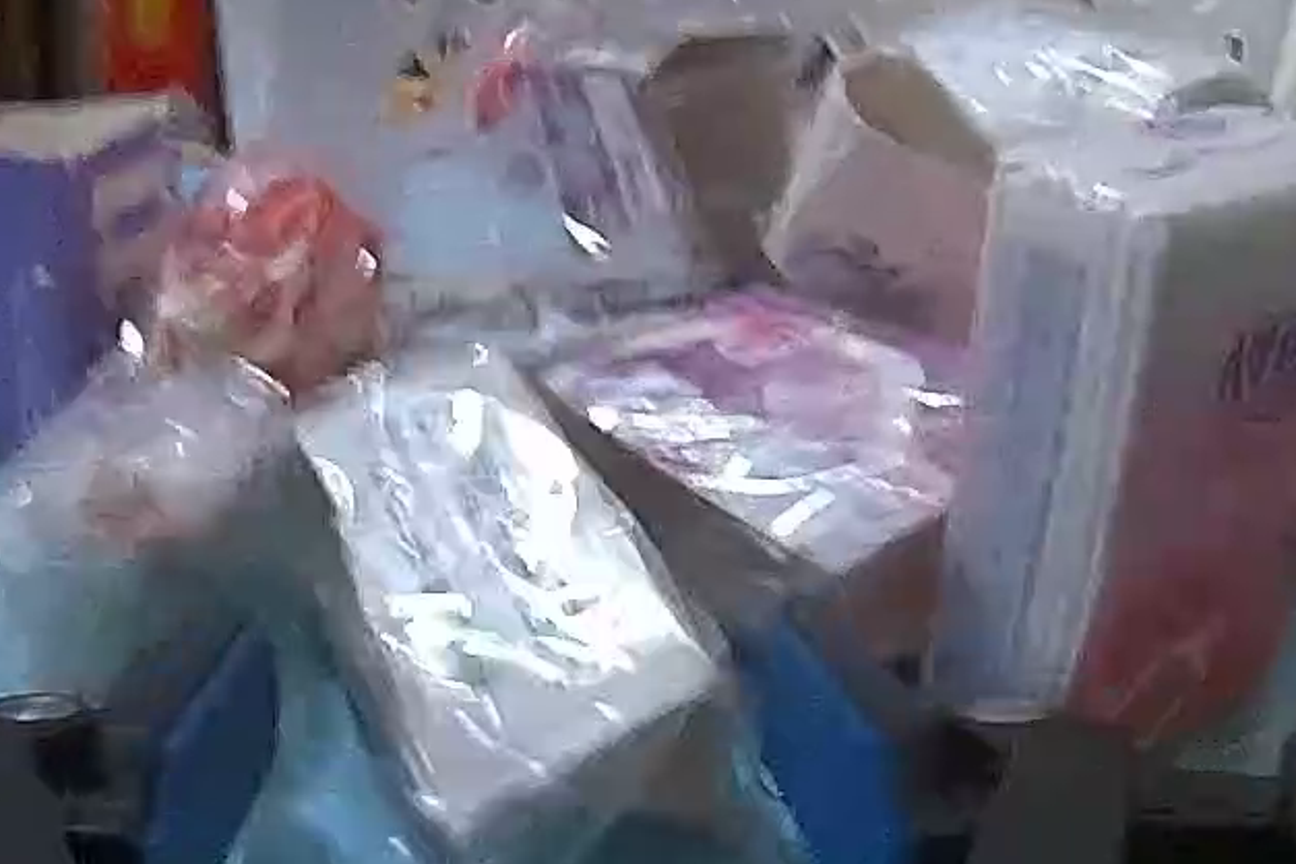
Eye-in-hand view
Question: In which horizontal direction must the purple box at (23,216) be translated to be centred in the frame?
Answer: Right

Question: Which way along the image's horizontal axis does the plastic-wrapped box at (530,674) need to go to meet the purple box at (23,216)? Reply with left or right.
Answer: Left

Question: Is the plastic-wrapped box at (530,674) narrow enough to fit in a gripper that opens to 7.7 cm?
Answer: Yes

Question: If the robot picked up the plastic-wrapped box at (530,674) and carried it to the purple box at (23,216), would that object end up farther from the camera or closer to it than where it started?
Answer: Farther

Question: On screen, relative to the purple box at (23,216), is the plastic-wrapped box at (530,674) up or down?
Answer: Down

